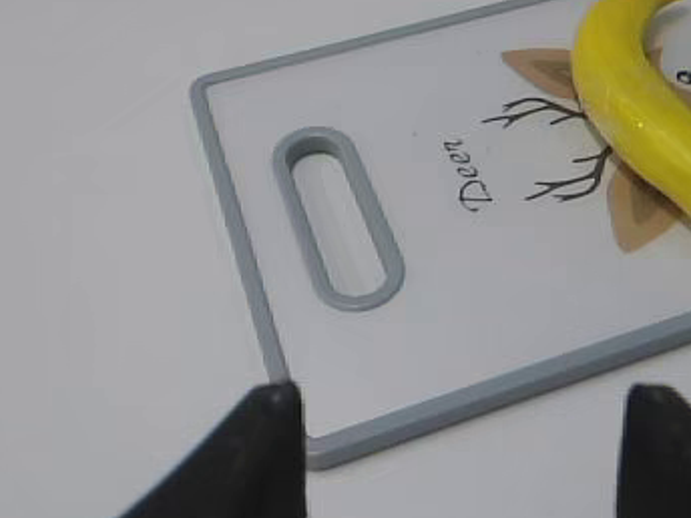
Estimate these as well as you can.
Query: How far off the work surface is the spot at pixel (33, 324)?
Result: 0 mm.
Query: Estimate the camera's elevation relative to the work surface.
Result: 339 mm.
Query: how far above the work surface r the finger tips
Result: 228 mm.
